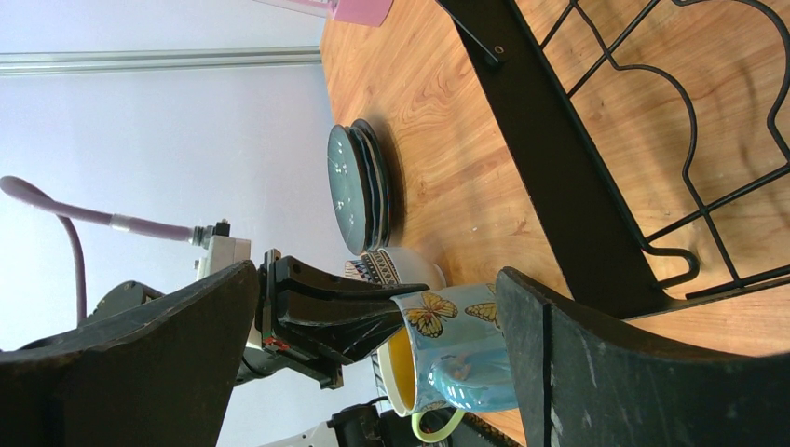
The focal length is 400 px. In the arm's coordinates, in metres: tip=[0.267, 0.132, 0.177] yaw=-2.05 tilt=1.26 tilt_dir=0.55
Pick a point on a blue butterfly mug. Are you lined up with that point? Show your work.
Blue butterfly mug: pixel (442, 358)
Going straight down, the gripper lands at: (682, 214)
Offset right in the image ≈ -0.049 m
Offset up in the image ≈ -0.098 m
Image right, in the arm's axes = (cos(yaw), sin(yaw)) = (cos(-2.05), sin(-2.05)) = (-0.461, -0.887)
Image up, in the arm's axes = (-sin(yaw), cos(yaw)) = (0.887, -0.461)
Move = offset right × image right + offset up × image up = -0.049 × (-0.461, -0.887) + (-0.098) × (0.887, -0.461) = (-0.064, 0.089) m
New position = tip + move = (0.267, 0.132) + (-0.064, 0.089) = (0.203, 0.221) m
Distance to move = √((-0.064)² + 0.089²) = 0.110 m
Lined up (within 0.02 m)? 0.110 ≥ 0.02, so no
